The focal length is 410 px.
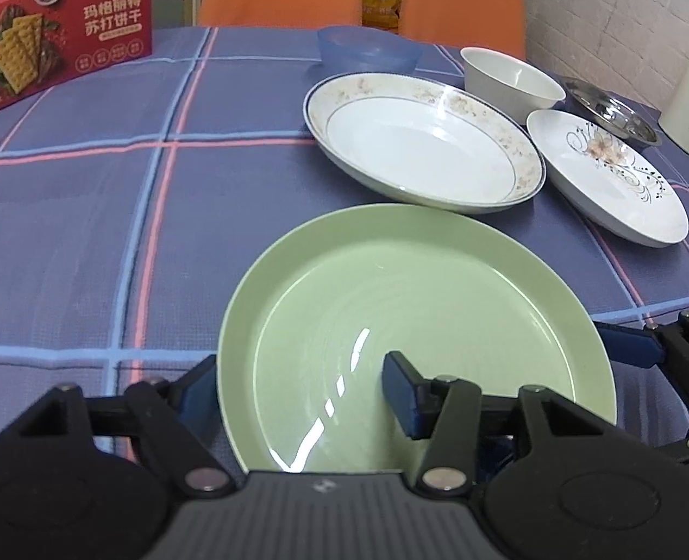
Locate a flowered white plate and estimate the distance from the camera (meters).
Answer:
(609, 174), 0.328 meters

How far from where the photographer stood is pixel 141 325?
0.535 feet

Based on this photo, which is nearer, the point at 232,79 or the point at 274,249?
the point at 274,249

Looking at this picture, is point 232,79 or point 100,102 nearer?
point 100,102

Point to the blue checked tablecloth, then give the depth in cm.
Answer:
[44,239], 18.0 cm

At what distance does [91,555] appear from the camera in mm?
37

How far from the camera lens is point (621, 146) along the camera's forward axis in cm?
33.3

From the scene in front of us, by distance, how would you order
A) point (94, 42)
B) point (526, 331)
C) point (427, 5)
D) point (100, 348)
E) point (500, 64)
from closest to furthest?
1. point (100, 348)
2. point (526, 331)
3. point (94, 42)
4. point (500, 64)
5. point (427, 5)

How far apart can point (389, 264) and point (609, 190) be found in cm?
26.6

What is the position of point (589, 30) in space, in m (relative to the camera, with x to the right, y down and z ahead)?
(0.658, -0.648, 0.771)

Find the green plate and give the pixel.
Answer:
(416, 337)

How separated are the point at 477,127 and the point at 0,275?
0.348 metres

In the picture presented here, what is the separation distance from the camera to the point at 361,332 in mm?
169

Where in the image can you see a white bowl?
(511, 79)

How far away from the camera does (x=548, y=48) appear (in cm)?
94.9

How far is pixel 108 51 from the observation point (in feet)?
1.017

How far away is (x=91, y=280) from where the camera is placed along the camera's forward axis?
0.171 metres

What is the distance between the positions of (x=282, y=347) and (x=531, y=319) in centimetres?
12.1

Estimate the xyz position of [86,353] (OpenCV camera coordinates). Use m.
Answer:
(-0.111, 0.033, 0.148)

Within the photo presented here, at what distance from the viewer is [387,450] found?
0.142 meters

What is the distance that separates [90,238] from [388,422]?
6.92 inches
